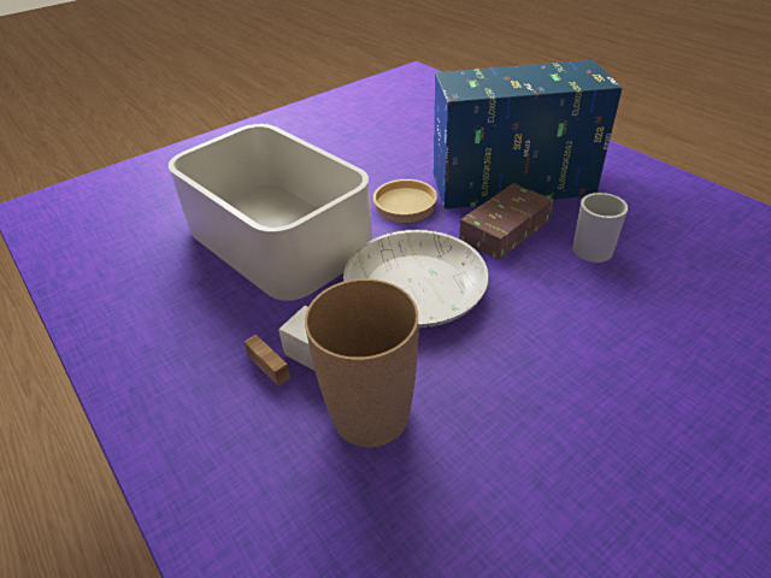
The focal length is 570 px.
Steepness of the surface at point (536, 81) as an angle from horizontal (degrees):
0 deg
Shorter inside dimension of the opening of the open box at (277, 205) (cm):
15.6 cm
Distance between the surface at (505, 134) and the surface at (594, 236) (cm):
18.6 cm
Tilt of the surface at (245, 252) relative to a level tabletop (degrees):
90 deg
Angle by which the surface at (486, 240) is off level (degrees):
89 deg
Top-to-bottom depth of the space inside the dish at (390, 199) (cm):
1.3 cm
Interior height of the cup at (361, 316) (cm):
13.7 cm
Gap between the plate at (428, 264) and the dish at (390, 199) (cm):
5.1 cm
